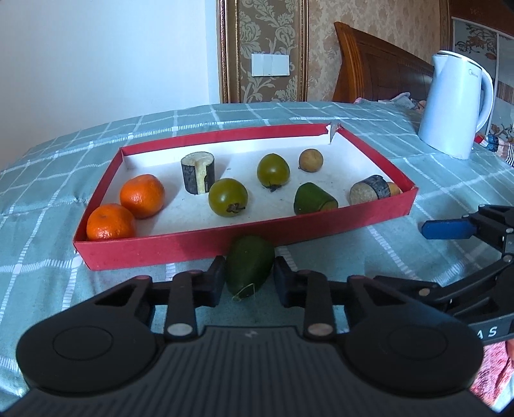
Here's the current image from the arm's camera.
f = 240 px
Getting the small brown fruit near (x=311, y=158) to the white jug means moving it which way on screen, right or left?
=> right
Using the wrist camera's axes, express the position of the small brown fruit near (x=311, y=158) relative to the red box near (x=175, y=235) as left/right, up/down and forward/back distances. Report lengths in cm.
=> right 12.0 cm / up 7.3 cm / forward 11.7 cm
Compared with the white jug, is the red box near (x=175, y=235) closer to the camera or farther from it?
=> closer
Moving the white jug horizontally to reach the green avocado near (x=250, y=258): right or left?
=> left
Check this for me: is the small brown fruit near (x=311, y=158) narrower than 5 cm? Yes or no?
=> yes
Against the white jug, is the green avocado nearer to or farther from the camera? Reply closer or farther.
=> closer
